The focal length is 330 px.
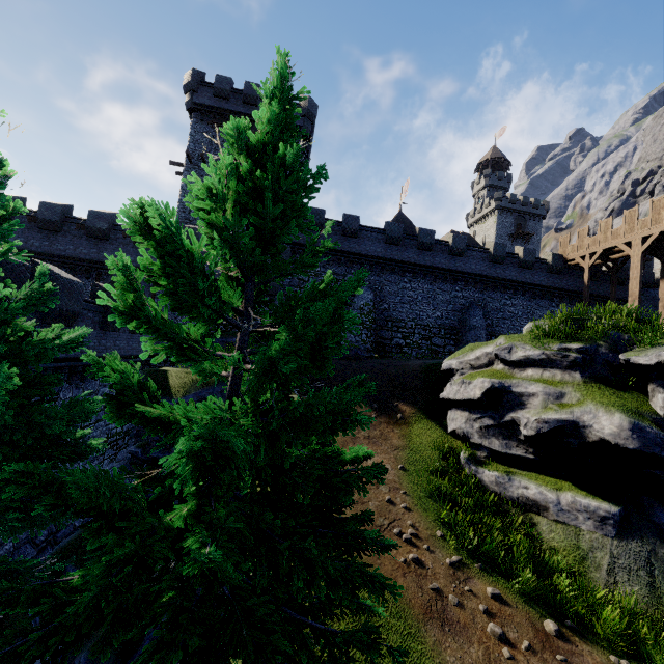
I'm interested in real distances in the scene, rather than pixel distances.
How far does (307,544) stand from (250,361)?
243 cm

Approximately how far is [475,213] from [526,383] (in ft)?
228

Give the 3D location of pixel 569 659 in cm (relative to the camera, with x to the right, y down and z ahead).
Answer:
(511, 705, 715)

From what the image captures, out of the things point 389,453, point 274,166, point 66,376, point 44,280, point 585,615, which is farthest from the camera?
point 66,376

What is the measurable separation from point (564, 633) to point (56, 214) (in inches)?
1249

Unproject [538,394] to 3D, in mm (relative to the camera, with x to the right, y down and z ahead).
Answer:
(6965, 2112, 11172)

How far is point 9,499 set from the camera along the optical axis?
538 centimetres

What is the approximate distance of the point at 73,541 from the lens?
1227 cm

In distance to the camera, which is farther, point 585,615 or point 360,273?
point 585,615

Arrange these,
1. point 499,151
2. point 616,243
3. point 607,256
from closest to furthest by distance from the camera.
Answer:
point 616,243 → point 607,256 → point 499,151

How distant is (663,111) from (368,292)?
100782mm

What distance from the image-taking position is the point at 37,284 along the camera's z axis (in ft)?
23.5

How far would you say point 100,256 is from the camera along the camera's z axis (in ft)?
75.5

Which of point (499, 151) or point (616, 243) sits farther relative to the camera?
point (499, 151)

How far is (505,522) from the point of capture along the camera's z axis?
1078 centimetres

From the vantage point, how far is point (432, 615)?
7.50 meters

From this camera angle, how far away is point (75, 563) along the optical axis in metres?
11.3

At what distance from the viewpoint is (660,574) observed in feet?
28.6

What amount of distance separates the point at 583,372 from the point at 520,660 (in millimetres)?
8201

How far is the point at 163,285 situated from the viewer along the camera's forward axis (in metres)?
4.18

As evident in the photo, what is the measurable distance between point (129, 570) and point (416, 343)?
28.5 metres

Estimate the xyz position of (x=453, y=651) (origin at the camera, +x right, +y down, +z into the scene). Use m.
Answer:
(2.52, 6.59, 6.86)

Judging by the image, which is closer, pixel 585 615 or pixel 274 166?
pixel 274 166
